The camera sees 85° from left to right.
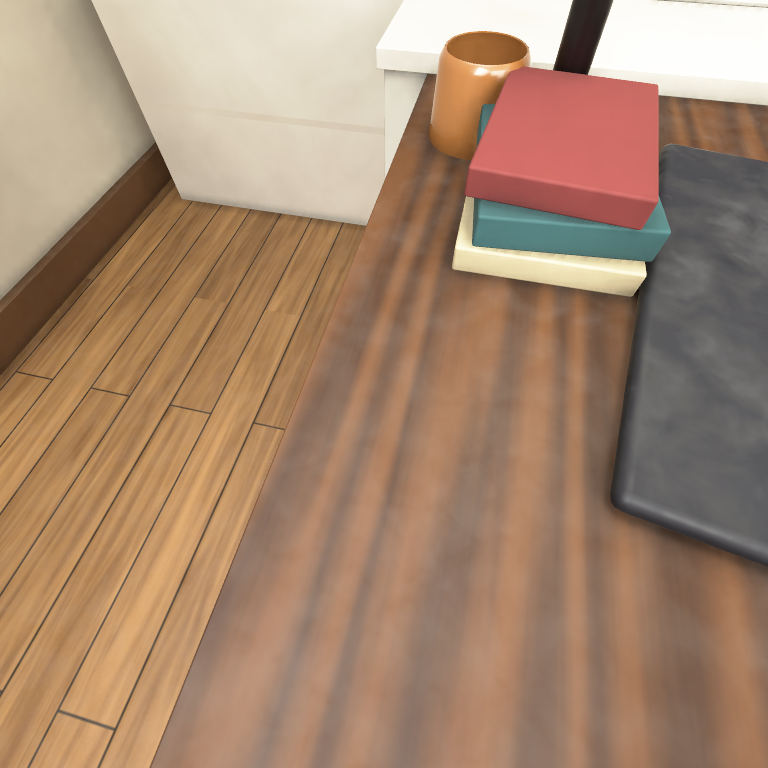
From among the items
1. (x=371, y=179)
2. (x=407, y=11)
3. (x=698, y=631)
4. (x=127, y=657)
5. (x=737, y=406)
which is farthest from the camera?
(x=371, y=179)

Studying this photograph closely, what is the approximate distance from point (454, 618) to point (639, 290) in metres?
0.346

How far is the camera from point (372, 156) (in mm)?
1408

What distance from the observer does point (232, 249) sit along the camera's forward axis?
5.181 feet

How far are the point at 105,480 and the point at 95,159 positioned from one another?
116.0 centimetres

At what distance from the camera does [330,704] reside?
9.64 inches

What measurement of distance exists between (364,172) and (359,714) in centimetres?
153.2

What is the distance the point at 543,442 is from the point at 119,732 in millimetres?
1030

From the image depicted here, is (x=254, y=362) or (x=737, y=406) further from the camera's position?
(x=254, y=362)

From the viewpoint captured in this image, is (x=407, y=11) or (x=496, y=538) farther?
(x=407, y=11)

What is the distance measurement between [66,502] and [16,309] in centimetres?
65.6

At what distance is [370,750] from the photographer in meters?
0.234

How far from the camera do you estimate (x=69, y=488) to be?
3.569 feet

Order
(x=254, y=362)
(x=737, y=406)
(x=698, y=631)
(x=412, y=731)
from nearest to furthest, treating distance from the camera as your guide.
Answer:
1. (x=412, y=731)
2. (x=698, y=631)
3. (x=737, y=406)
4. (x=254, y=362)

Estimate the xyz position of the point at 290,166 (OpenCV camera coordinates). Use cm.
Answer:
(-33.6, -78.1, 150.8)

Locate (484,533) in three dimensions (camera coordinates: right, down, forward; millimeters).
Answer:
(71, 105, 296)

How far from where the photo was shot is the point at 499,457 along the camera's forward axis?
32.6 centimetres

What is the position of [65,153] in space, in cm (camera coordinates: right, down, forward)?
(-104.7, -75.8, 138.1)

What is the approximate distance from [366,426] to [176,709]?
21.1 cm

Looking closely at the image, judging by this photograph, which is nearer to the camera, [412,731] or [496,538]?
[412,731]

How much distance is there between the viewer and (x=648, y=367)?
0.344 m

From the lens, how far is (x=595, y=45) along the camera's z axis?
453mm

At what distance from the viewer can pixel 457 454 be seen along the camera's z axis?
12.90 inches
